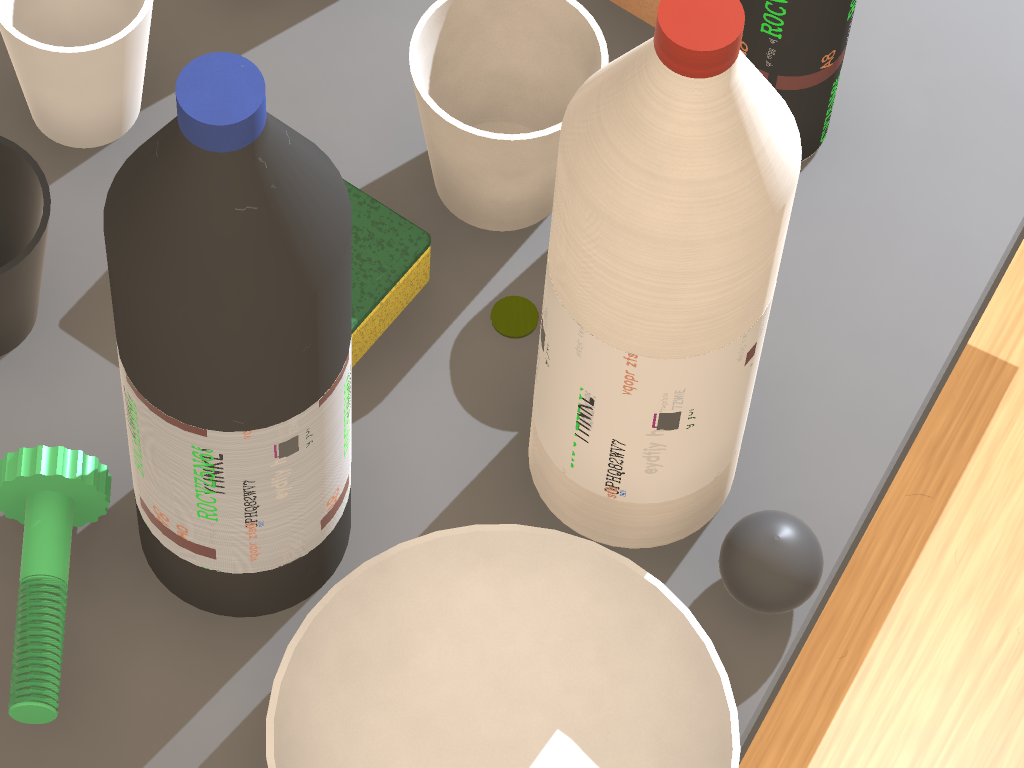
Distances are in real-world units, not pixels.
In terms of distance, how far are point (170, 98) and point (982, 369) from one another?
112.5 cm

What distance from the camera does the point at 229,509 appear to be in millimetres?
1256

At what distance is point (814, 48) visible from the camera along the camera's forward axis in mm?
1380

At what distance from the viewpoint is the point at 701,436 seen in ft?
4.227

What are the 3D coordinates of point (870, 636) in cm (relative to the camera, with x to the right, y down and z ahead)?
(25.7, 18.1, 234.6)

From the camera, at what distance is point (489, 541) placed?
1.317 m

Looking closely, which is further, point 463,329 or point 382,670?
point 463,329

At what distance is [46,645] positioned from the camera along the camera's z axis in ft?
4.239

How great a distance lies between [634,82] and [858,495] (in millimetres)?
300

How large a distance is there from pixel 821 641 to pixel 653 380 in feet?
3.704

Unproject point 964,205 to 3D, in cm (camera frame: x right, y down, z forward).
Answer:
(20.2, -7.9, 145.5)

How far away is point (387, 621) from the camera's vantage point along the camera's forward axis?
131.6cm

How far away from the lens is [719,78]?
112.4cm

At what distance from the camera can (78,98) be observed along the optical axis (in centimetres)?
140.7

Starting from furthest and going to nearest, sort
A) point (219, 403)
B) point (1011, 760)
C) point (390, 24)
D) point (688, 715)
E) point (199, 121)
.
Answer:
point (1011, 760) > point (390, 24) > point (688, 715) > point (219, 403) > point (199, 121)

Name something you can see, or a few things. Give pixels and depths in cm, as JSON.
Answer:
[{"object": "ball", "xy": [771, 562], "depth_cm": 131.5}, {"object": "bottle", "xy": [234, 346], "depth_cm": 115.1}]

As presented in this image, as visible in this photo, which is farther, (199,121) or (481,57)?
(481,57)

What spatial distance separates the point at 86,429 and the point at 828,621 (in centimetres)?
106.5
